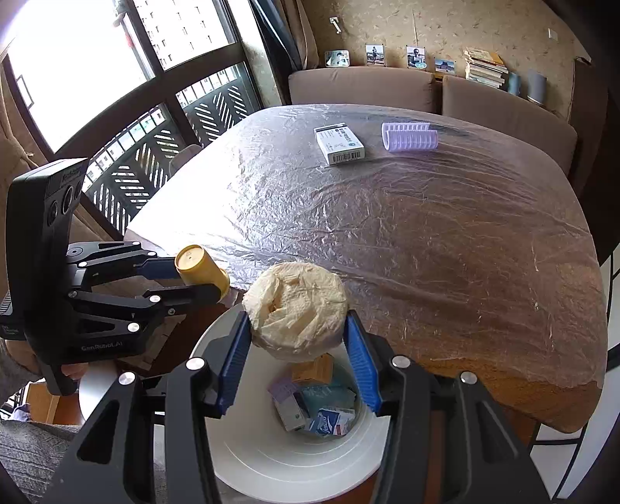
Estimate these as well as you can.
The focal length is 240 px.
Q: If the camera image is displayed rotated a half-turn, which side, left or right, would the crumpled paper ball be on relative to the cup?
A: Left.
Q: Which edge of the image, right or left, should be trimmed inward to remove the crumpled paper ball while keeping the cup?
A: Right.
